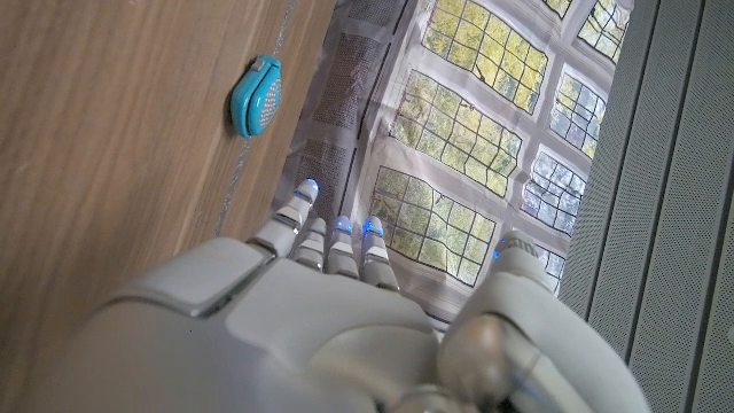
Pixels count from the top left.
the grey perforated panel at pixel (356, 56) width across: 95 millimetres
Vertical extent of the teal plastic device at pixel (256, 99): 31 millimetres
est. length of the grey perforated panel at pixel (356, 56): 204 millimetres
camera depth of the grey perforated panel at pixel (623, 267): 1224 millimetres
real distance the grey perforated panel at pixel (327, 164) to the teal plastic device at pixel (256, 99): 324 millimetres
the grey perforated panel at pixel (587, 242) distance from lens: 1329 millimetres
